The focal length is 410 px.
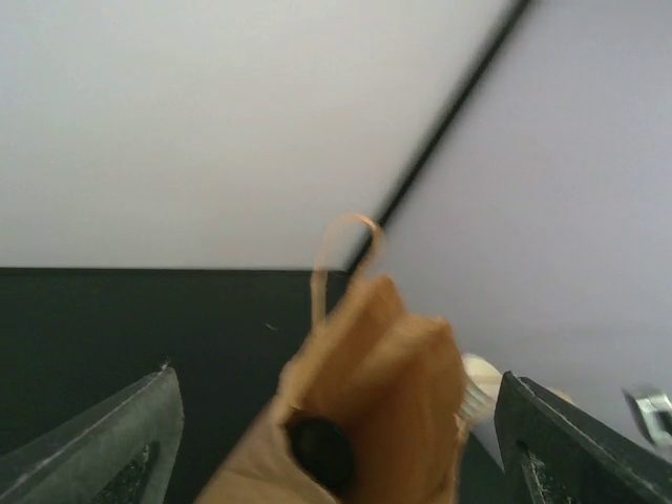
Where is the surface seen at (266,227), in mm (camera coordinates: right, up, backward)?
(-145, 56, -841)

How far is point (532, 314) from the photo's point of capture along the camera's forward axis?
2.571 ft

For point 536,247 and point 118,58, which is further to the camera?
point 536,247

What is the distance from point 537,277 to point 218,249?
61.6 cm

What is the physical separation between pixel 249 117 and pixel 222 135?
0.173 ft

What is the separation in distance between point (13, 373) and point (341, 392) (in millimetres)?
387

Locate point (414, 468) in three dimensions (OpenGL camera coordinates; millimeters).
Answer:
(66, -184, -351)

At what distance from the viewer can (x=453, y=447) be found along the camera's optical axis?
30.7 centimetres

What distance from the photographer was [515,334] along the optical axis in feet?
2.639

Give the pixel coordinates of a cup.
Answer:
(482, 383)

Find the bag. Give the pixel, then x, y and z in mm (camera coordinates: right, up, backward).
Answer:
(368, 379), at (36, -145, -477)

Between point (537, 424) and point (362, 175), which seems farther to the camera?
point (362, 175)

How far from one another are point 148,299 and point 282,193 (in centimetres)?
31.1

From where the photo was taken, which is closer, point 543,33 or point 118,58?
point 118,58

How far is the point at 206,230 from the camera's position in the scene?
0.763 m

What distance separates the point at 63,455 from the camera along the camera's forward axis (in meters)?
0.058

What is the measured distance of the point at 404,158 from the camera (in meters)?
0.937

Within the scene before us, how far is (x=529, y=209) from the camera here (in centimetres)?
79.3

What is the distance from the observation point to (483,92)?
0.863 metres
